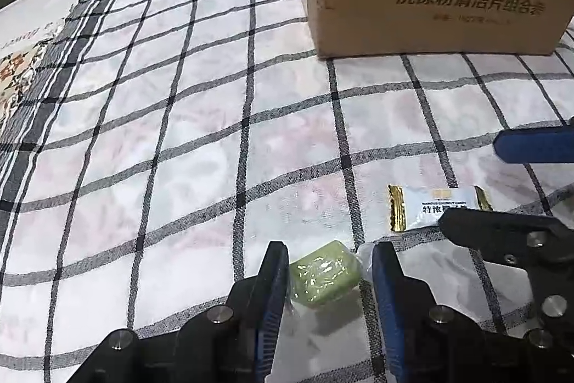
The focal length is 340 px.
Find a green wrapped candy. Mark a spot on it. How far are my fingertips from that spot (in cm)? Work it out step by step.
Where the fingertips would meet: at (329, 254), depth ~ 13.1 cm
Green wrapped candy: at (324, 279), depth ~ 11.1 cm
Ahead = object depth - fingertip depth = 11.1 - 13.1 = -2.0 cm
Right of the fingertips ~ -0.1 cm
Down from the fingertips ~ 0.4 cm
Straight-line distance = sqrt(ahead**2 + right**2 + down**2) = sqrt((-2.0)**2 + (-0.1)**2 + 0.4**2) = 2.0 cm
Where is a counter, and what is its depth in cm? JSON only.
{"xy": [168, 150], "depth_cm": 19.3}
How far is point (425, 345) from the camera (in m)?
0.071
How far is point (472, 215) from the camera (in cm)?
12.4
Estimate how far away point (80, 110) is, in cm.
21.5
